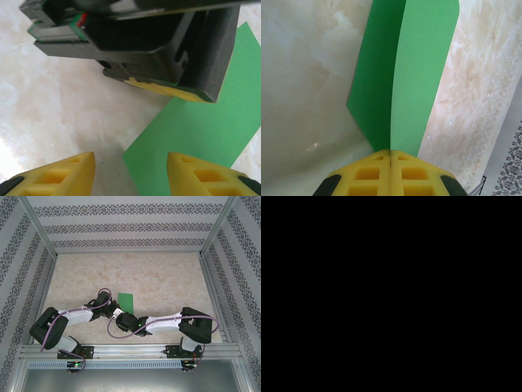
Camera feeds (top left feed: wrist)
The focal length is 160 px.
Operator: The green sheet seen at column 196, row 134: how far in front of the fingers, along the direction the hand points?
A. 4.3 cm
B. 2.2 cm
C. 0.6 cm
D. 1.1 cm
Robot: A. 4.3 cm
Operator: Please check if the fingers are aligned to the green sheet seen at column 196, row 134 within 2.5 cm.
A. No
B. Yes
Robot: A. No
